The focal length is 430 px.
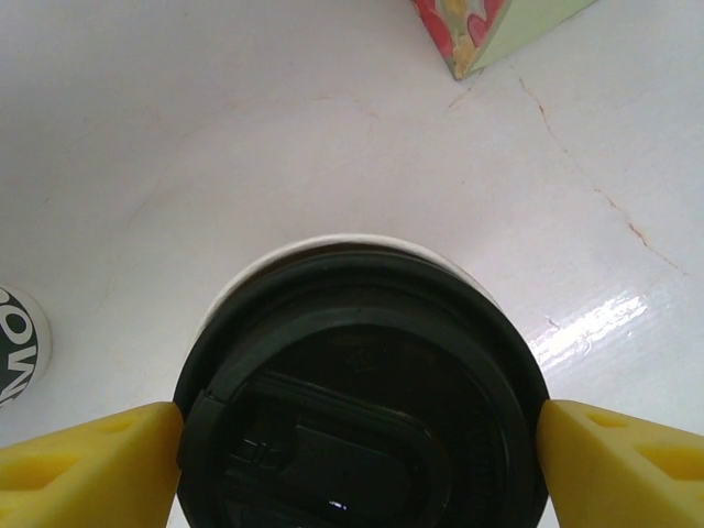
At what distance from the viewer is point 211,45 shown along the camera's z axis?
0.697 ft

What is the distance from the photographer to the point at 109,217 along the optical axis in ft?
0.71

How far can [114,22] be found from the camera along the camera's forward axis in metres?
0.21

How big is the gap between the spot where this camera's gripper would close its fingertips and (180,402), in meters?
0.04

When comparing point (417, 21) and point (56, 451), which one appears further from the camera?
point (417, 21)

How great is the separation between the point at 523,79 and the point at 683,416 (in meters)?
0.18

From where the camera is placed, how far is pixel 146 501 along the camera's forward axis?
0.08 metres

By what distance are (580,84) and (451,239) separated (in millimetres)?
97

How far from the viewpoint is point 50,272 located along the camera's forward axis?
220 millimetres

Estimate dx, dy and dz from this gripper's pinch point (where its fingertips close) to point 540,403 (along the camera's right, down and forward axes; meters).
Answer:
(0.040, -0.004, 0.002)

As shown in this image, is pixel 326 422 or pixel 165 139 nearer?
pixel 326 422

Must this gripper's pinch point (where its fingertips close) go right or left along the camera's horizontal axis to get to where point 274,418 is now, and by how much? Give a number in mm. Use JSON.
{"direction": "left", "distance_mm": 17}

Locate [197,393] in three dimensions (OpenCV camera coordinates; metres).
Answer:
(-0.035, 0.029, 0.097)

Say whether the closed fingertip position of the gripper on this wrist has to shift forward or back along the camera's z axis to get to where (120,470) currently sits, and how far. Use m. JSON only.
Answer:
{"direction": "back", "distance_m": 0.022}

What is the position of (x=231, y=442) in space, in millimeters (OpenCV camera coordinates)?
(-25, 37, 88)

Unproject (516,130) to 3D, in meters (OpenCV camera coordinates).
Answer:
(0.079, -0.064, 0.208)

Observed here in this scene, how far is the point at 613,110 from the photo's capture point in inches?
8.12

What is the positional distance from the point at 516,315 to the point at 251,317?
155 millimetres

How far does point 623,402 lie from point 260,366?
0.668 feet

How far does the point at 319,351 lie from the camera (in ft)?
0.29

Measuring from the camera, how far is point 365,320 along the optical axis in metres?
0.09

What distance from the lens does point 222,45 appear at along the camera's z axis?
212mm

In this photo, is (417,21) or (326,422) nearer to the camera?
(326,422)

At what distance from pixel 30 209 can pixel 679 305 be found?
0.33 meters

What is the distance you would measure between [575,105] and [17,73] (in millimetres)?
278
